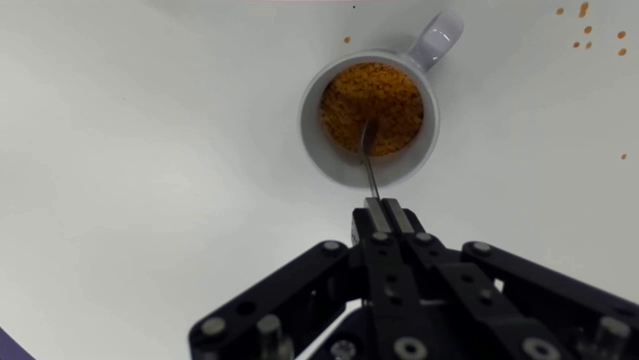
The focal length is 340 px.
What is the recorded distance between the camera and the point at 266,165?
35.5 cm

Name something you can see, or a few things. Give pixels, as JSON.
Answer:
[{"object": "metal spoon", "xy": [368, 137]}]

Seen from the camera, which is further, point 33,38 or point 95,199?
point 95,199

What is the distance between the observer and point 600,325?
87mm

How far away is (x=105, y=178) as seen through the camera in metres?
0.413

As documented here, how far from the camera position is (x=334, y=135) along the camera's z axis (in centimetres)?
26.3

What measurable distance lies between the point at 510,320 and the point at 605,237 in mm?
316

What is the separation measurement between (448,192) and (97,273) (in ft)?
1.582

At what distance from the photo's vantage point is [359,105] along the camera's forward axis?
0.250m

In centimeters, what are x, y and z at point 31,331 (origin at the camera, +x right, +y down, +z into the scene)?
(-48.8, 26.1, 59.0)

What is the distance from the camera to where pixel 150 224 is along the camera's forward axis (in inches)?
16.73

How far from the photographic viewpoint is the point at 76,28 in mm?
344

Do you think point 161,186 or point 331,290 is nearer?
point 331,290

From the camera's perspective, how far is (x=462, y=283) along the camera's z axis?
94mm

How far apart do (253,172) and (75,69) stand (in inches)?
8.60

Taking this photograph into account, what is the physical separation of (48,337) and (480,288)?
29.23 inches

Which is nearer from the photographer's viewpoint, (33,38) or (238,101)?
(238,101)

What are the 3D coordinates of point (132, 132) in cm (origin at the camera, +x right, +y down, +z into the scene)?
(-20.1, -5.2, 37.8)
